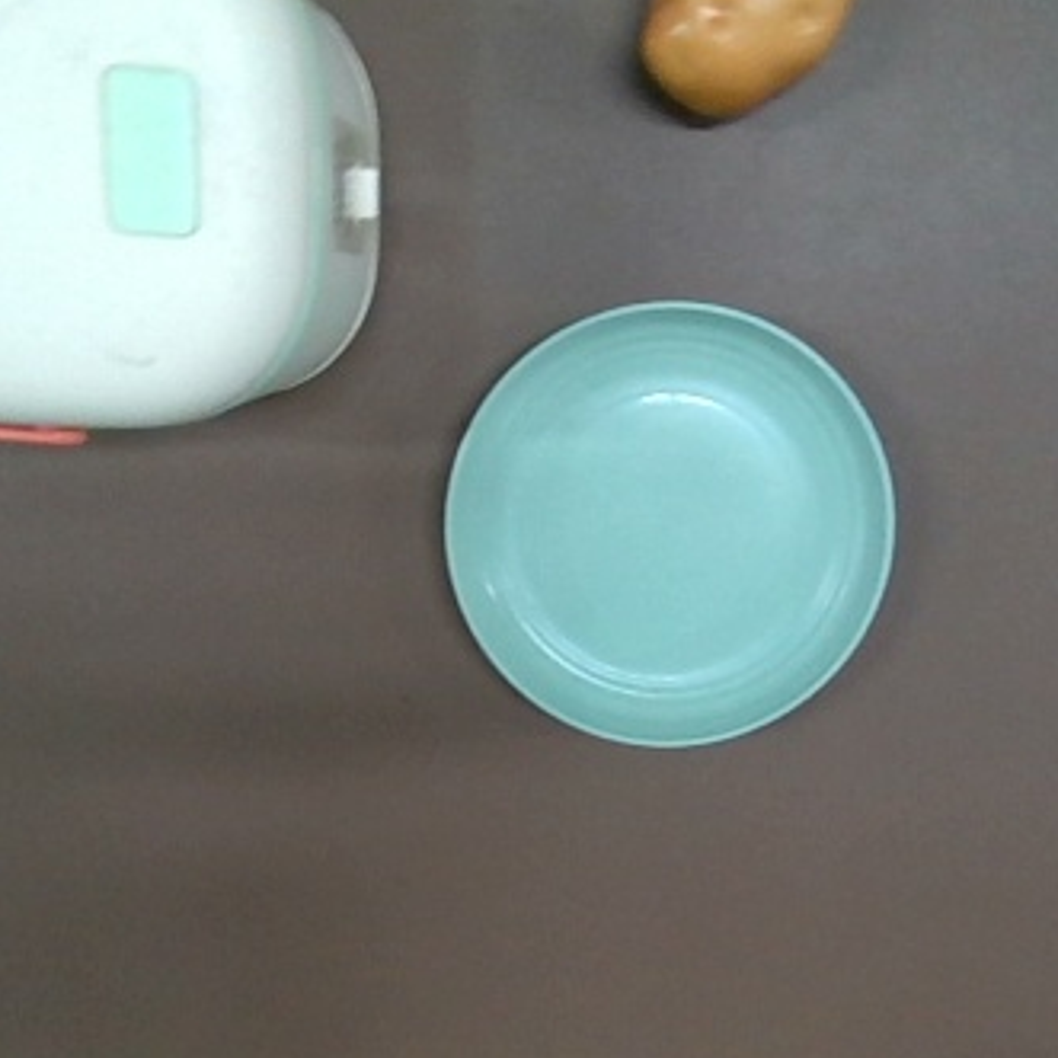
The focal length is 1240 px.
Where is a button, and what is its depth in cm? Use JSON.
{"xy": [155, 155], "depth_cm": 35.1}
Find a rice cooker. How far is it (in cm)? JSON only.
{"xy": [7, 186], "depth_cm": 35.3}
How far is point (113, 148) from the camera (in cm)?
35.0
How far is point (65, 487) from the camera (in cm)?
56.4
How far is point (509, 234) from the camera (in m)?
0.53
